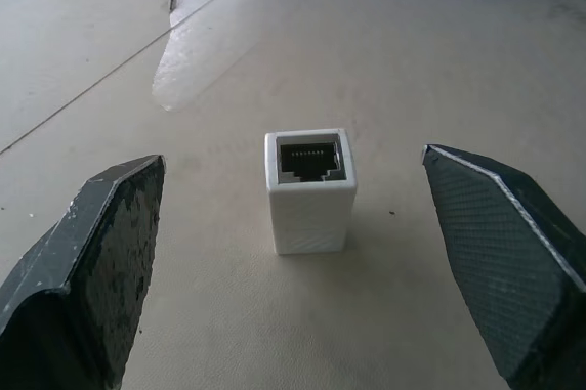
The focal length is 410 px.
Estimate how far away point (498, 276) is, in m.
0.070
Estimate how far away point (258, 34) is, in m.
0.192
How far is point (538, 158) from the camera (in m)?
0.135
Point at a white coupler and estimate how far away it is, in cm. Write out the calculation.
Position in the image: (309, 187)
Endpoints: (269, 194), (355, 188)
Size in the image = √((355 − 269)² + (194 − 188)²) = 86 px
True size ≈ 2.0 cm
Distance from the camera = focal length × true size ÷ size in the image = 410 × 2.0 ÷ 86 = 9.5 cm
